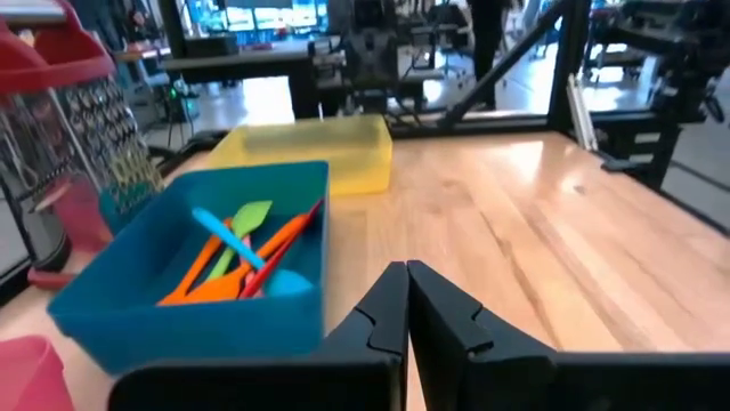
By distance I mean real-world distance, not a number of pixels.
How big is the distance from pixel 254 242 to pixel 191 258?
0.222 ft

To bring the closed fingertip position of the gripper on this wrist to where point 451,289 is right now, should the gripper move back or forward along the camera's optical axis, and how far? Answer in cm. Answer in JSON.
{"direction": "back", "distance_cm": 2.6}

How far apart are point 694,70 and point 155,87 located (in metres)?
4.944

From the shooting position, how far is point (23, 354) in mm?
213

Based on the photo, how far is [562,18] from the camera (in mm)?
642

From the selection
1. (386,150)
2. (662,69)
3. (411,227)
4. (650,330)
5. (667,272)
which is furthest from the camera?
(662,69)

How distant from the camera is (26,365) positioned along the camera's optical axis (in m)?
0.205

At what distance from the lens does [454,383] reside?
64 millimetres

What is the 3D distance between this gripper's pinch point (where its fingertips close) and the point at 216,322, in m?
0.170

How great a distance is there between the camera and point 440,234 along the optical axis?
420 mm

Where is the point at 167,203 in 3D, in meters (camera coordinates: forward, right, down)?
(0.405, -0.221, -0.006)

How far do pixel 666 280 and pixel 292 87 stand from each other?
0.972m

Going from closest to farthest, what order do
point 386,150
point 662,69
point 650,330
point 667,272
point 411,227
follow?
point 650,330, point 667,272, point 411,227, point 386,150, point 662,69

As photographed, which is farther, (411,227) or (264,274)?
(411,227)

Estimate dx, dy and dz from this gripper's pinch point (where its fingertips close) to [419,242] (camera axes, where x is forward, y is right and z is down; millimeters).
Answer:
(299, 46, 17)

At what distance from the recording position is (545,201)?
1.554 ft

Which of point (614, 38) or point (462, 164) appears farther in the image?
point (614, 38)

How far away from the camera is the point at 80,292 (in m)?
0.266

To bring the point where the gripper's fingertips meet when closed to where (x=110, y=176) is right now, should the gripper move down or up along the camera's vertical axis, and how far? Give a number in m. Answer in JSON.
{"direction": "up", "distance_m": 0.050}

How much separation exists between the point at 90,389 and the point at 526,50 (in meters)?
0.751

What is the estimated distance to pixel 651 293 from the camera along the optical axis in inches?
12.32

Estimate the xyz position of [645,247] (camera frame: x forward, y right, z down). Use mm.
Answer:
(372, 282, 38)

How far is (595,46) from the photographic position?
2.266 ft

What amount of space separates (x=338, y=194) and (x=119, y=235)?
0.274 m

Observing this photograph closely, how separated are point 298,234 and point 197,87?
0.930 meters

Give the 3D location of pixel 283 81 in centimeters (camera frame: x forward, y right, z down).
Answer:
(105.9, -24.4, -36.8)

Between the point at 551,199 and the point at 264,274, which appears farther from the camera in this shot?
the point at 551,199
